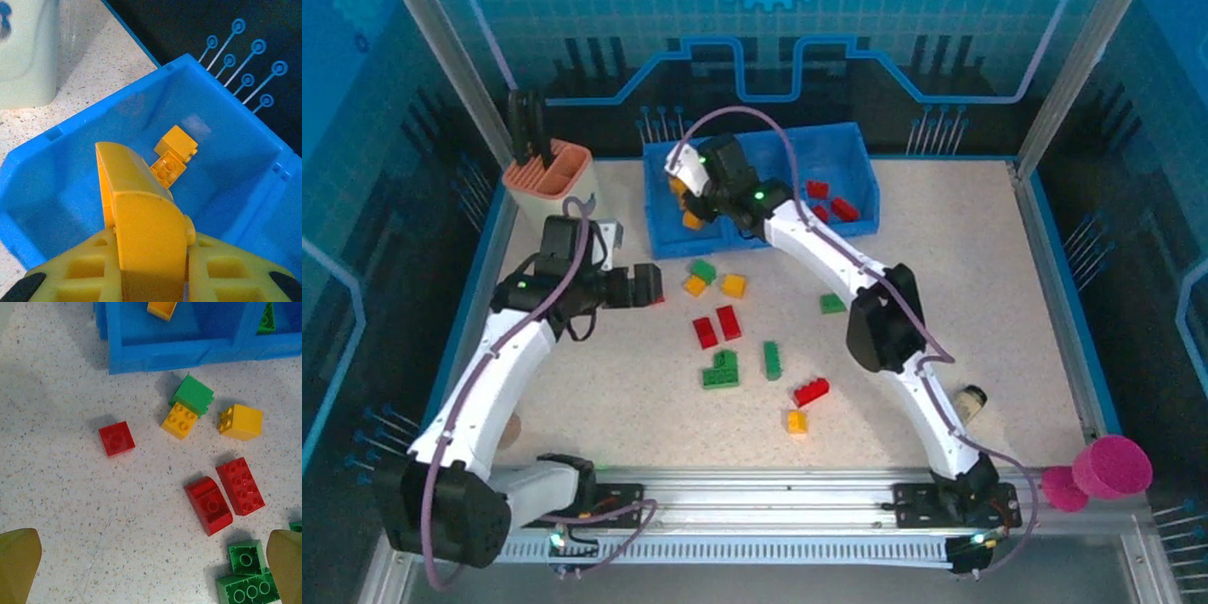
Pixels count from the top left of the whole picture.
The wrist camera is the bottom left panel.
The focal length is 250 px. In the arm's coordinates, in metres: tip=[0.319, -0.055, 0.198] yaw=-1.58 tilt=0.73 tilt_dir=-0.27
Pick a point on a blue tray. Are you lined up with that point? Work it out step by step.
Blue tray: at (168, 352)
Going straight down, the gripper lands at: (114, 520)
Error right in the image ≈ 0.045 m
Error up in the image ≈ 0.174 m
Image right, in the arm's axes = (cos(yaw), sin(yaw)) = (cos(-1.58), sin(-1.58)) = (-0.009, -1.000)
Image up, in the arm's axes = (-sin(yaw), cos(yaw)) = (1.000, -0.009)
Move = error right × image right + error up × image up = 0.045 × (-0.009, -1.000) + 0.174 × (1.000, -0.009) = (0.174, -0.047) m
Goal = tip + move = (0.319, -0.055) + (0.174, -0.047) = (0.493, -0.102) m
Distance to move = √(0.174² + (-0.047)²) = 0.180 m
Lined up (within 0.02 m)? 0.180 ≥ 0.02, so no
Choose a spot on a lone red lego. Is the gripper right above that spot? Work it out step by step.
Lone red lego: at (116, 438)
Going straight down, the gripper lands at: (114, 520)
Error right in the image ≈ -0.003 m
Error up in the image ≈ 0.087 m
Image right, in the arm's axes = (cos(yaw), sin(yaw)) = (cos(-1.58), sin(-1.58)) = (-0.009, -1.000)
Image up, in the arm's axes = (-sin(yaw), cos(yaw)) = (1.000, -0.009)
Move = error right × image right + error up × image up = -0.003 × (-0.009, -1.000) + 0.087 × (1.000, -0.009) = (0.087, 0.002) m
Goal = tip + move = (0.319, -0.055) + (0.087, 0.002) = (0.406, -0.053) m
Distance to move = √(0.087² + 0.002²) = 0.087 m
Lined up (within 0.02 m)? 0.087 ≥ 0.02, so no
